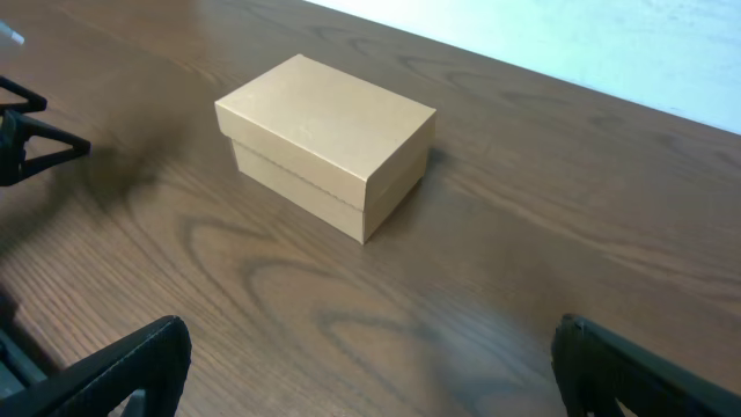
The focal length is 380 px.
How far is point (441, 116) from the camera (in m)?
0.566
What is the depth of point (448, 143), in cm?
52.5
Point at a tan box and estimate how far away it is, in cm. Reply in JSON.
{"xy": [330, 134], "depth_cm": 36.6}
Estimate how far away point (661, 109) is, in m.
0.598
